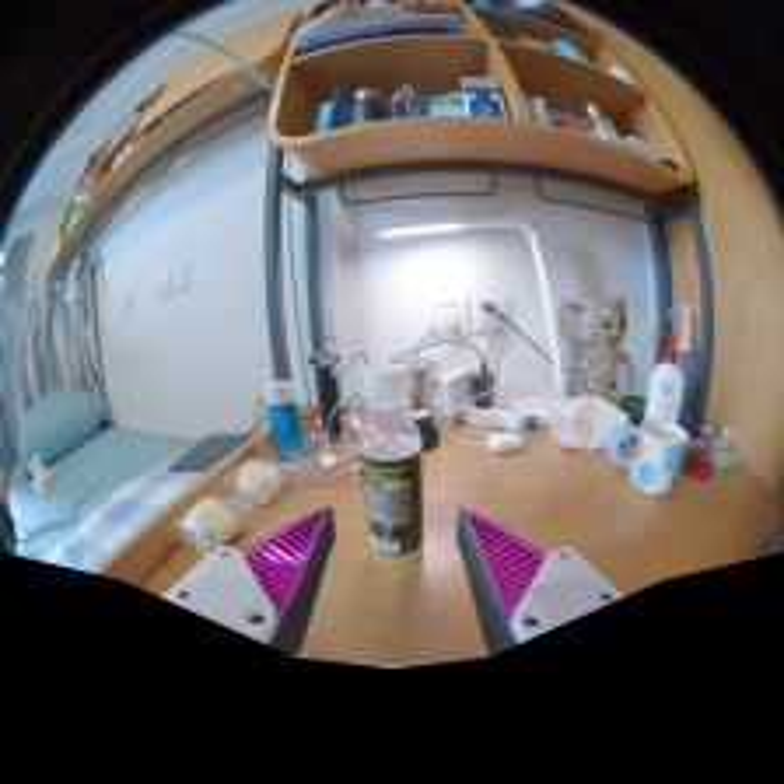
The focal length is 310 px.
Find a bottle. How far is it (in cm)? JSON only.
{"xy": [386, 439], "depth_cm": 24.9}
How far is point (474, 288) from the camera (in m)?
0.624
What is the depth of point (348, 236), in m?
0.645
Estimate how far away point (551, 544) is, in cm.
28.3
